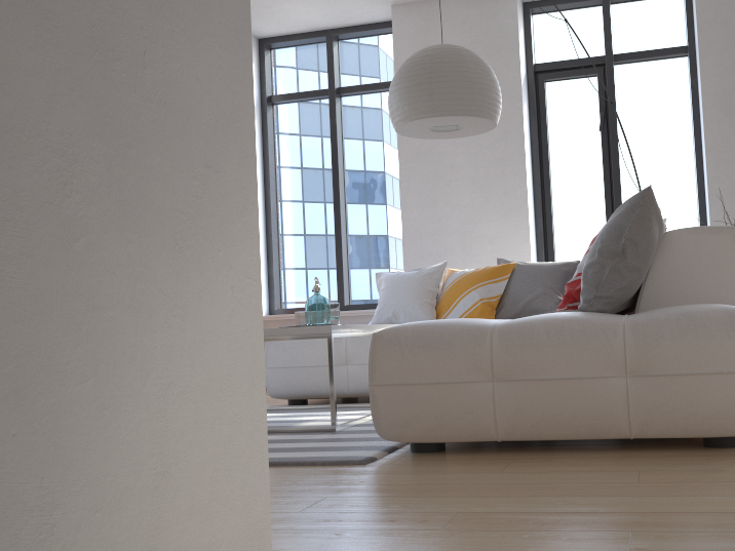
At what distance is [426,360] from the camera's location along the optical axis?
290cm

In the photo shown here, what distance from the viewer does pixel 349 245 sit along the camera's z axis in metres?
7.74

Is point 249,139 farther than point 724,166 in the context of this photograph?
No

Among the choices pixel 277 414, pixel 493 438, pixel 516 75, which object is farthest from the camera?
pixel 516 75

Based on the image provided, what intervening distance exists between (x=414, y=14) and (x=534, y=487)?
5.58 metres

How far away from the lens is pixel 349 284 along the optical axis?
7725 mm

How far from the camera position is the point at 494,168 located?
6916 millimetres

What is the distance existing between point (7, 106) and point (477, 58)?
406cm

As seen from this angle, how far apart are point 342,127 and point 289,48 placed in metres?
0.87

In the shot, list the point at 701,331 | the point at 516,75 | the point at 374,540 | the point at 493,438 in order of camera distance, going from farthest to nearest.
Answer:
the point at 516,75 > the point at 493,438 > the point at 701,331 > the point at 374,540

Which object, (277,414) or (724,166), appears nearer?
(277,414)

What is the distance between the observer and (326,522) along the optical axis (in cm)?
195

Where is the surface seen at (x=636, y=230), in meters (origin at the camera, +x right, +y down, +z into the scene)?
(0.92, -0.15, 3.05)

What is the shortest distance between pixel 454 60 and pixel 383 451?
2.29 m

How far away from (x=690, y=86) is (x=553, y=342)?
4814mm

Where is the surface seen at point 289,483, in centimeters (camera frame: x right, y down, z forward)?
(-21, 57, 251)

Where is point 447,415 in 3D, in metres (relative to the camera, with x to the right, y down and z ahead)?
(0.25, 0.44, 2.88)

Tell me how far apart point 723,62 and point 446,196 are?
88.4 inches

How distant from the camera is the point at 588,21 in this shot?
7.21 metres

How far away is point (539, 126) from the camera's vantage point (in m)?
7.26

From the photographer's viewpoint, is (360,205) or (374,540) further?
(360,205)

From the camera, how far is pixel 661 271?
3184 mm

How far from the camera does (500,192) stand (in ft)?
22.6
